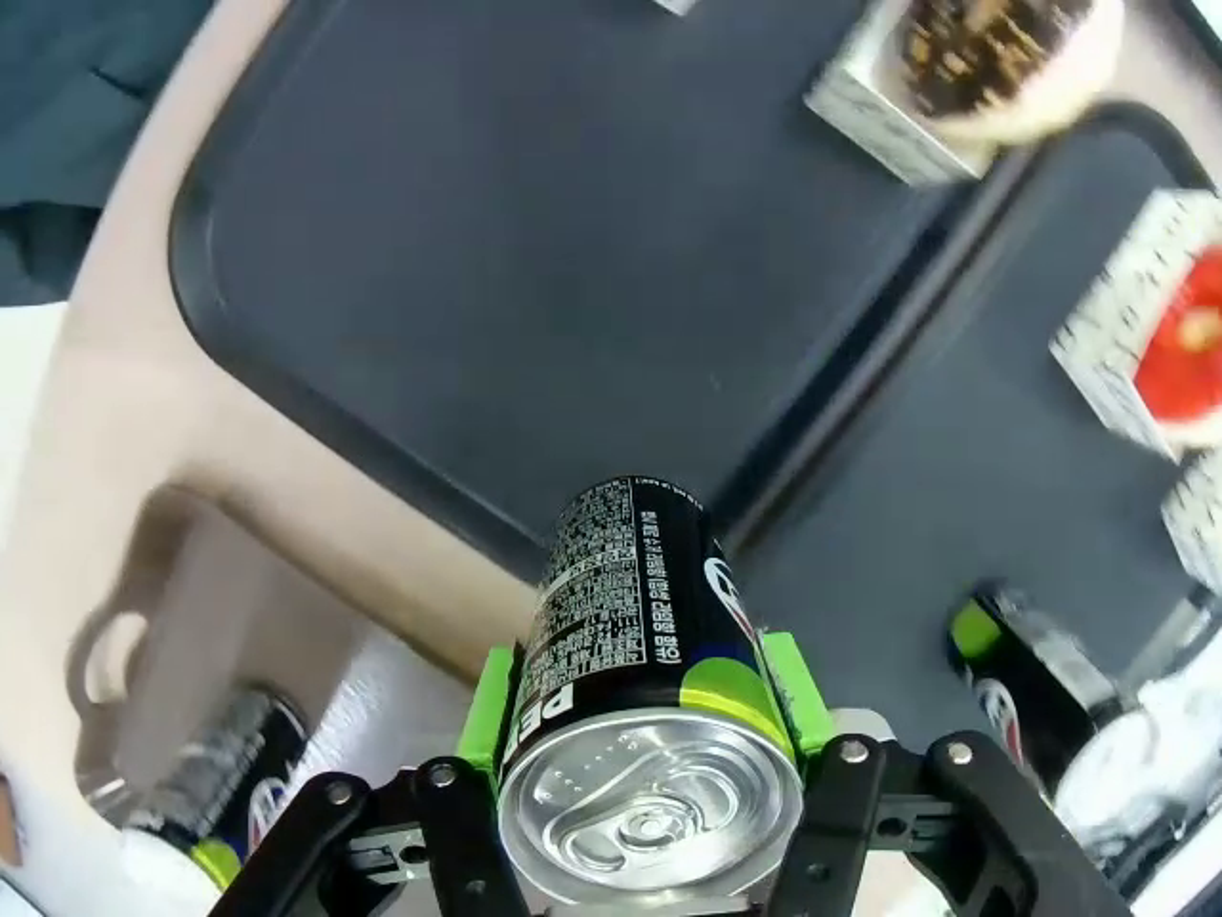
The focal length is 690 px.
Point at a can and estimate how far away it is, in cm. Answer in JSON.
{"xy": [652, 784], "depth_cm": 9.8}
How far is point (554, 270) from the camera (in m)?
0.25
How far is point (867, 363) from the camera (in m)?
0.26
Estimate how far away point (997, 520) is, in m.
0.28
